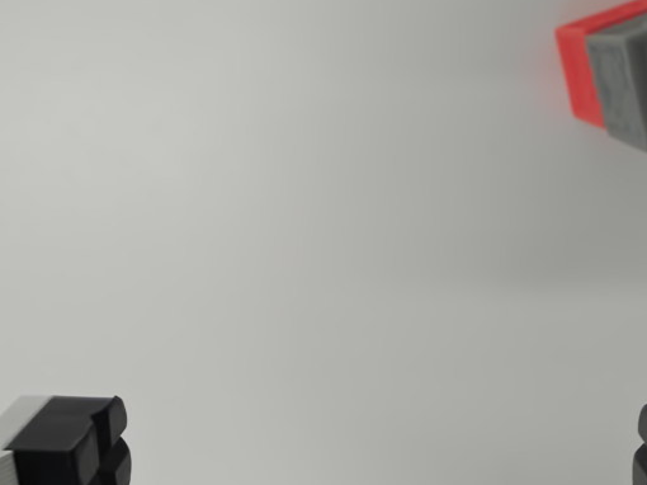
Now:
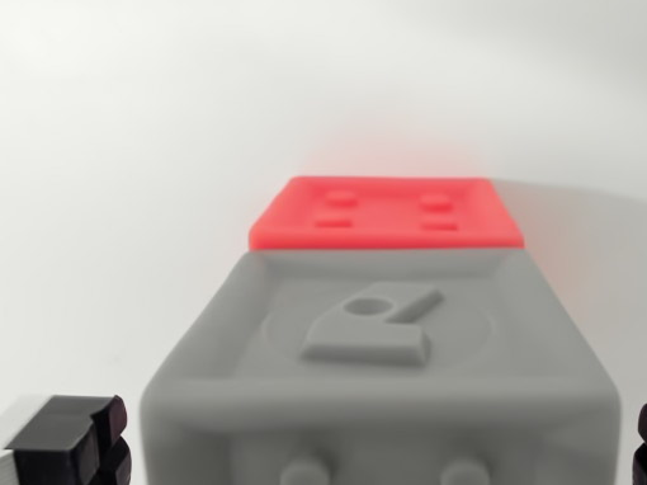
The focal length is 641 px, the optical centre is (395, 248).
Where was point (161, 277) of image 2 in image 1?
[507, 99]
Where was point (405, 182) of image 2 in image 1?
[608, 12]
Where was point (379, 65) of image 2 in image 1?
out of view
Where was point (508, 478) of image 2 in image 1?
out of view
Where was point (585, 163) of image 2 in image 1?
out of view
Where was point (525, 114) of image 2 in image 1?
out of view
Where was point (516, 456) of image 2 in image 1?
out of view
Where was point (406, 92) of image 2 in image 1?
out of view
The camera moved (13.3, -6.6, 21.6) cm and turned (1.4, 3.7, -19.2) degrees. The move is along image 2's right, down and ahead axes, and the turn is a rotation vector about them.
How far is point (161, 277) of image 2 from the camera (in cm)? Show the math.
Match in image 1: (507, 99)
Lens distortion: small
Corrected for the turn = (507, 99) rotated by (-1.4, -3.7, 19.2) degrees = (504, 154)
Parallax in x = 504 - 161 = 343 px
Pixels from centre = 504 - 395 = 109 px
Depth = (focal length * move right - pixels from centre * move ahead) / parallax = (641 * 13.3 - 109 * 21.6) / 343 = (8525.3 - 2354.4) / 343 = 6170.9 / 343 = 18.0 cm
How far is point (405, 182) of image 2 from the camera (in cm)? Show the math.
Match in image 1: (608, 12)
Lens distortion: small
Corrected for the turn = (608, 12) rotated by (-1.4, -3.7, 19.2) degrees = (623, 108)
Parallax in x = 623 - 405 = 218 px
Pixels from centre = 623 - 395 = 228 px
Depth = (focal length * move right - pixels from centre * move ahead) / parallax = (641 * 13.3 - 228 * 21.6) / 218 = (8525.3 - 4924.8) / 218 = 3600.5 / 218 = 16.5 cm
